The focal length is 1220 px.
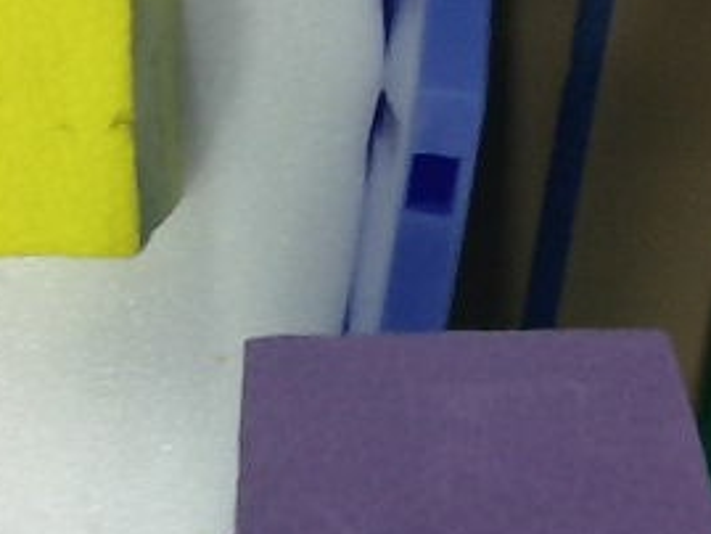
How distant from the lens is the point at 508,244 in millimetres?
349

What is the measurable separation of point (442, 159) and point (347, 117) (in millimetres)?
106

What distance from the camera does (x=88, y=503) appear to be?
0.334 meters

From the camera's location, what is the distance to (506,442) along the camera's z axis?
0.141m

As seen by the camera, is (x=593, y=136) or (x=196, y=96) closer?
(x=196, y=96)

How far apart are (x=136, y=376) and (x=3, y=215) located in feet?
0.280

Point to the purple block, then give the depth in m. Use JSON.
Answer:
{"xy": [482, 524], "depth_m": 0.132}

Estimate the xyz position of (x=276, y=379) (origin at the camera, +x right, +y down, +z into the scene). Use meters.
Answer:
(-0.010, 0.013, 0.149)

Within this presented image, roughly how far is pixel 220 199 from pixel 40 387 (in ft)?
0.228

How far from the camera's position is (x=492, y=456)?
5.47 inches

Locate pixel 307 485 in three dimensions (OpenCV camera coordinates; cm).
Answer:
(-0.5, 2.4, 13.7)

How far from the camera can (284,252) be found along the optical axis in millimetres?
319

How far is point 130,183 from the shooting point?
251 millimetres

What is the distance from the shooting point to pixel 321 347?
15.2 cm

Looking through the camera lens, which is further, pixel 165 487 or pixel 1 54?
pixel 165 487

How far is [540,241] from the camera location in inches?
13.76

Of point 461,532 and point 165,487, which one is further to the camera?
point 165,487

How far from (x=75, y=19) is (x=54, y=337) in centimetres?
10.8
